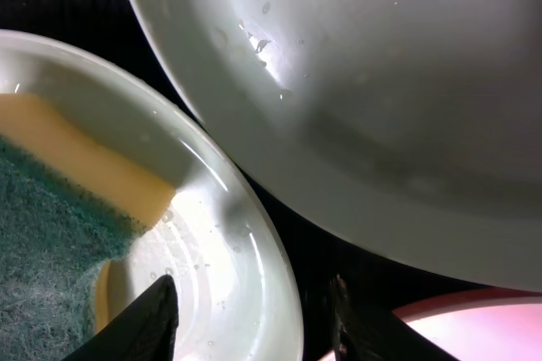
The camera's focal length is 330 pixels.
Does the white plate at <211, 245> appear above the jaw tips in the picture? Yes.
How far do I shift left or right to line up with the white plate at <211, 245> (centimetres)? I'd say 1.1 cm left.
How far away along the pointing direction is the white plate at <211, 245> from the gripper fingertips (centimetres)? Around 2.1 cm forward.
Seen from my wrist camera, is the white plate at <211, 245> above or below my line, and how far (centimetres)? I'd say 0.4 cm up.
